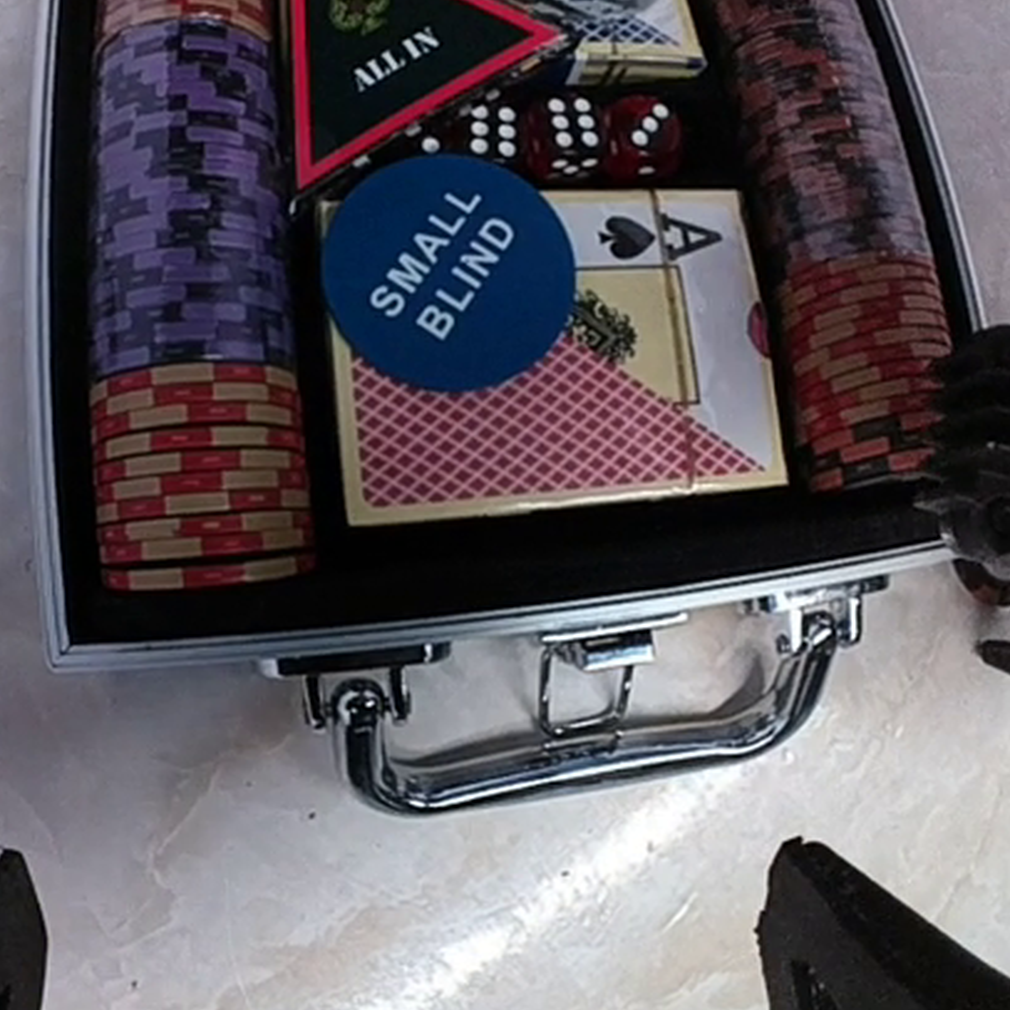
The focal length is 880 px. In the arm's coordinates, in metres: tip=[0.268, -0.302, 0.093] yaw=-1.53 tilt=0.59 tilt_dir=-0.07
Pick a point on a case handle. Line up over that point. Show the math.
Case handle: pixel (596, 750)
Spot straight below the gripper: (371, 787)
Gap right in the picture ≈ 0.048 m
Gap up in the picture ≈ 0.003 m
Picture right, in the arm's axes = (cos(yaw), sin(yaw)) = (cos(-1.53), sin(-1.53)) = (0.041, -0.999)
Picture up, in the arm's axes = (-sin(yaw), cos(yaw)) = (0.999, 0.041)
Move = gap right × picture right + gap up × picture up = 0.048 × (0.041, -0.999) + 0.003 × (0.999, 0.041) = (0.005, -0.048) m
Target = tip + move = (0.268, -0.302) + (0.005, -0.048) = (0.273, -0.350) m
Length of the move = √(0.005² + (-0.048)²) = 0.048 m
Lined up to begin with (within 0.02 m)? 0.048 ≥ 0.02, so no
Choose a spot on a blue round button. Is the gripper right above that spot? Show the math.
Blue round button: pixel (447, 259)
Spot straight below the gripper: (371, 787)
Gap right in the picture ≈ 0.016 m
Gap up in the picture ≈ 0.100 m
Picture right, in the arm's axes = (cos(yaw), sin(yaw)) = (cos(-1.53), sin(-1.53)) = (0.041, -0.999)
Picture up, in the arm's axes = (-sin(yaw), cos(yaw)) = (0.999, 0.041)
Move = gap right × picture right + gap up × picture up = 0.016 × (0.041, -0.999) + 0.100 × (0.999, 0.041) = (0.101, -0.012) m
Target = tip + move = (0.268, -0.302) + (0.101, -0.012) = (0.369, -0.314) m
Length of the move = √(0.101² + (-0.012)²) = 0.102 m
Lined up (within 0.02 m)? 0.102 ≥ 0.02, so no
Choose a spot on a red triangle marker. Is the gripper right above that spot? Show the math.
Red triangle marker: pixel (393, 35)
Spot straight below the gripper: (371, 787)
Gap right in the picture ≈ 0.006 m
Gap up in the picture ≈ 0.145 m
Picture right, in the arm's axes = (cos(yaw), sin(yaw)) = (cos(-1.53), sin(-1.53)) = (0.041, -0.999)
Picture up, in the arm's axes = (-sin(yaw), cos(yaw)) = (0.999, 0.041)
Move = gap right × picture right + gap up × picture up = 0.006 × (0.041, -0.999) + 0.145 × (0.999, 0.041) = (0.145, 0.000) m
Target = tip + move = (0.268, -0.302) + (0.145, 0.000) = (0.413, -0.302) m
Length of the move = √(0.145² + 0.000²) = 0.145 m
Lined up (within 0.02 m)? 0.145 ≥ 0.02, so no
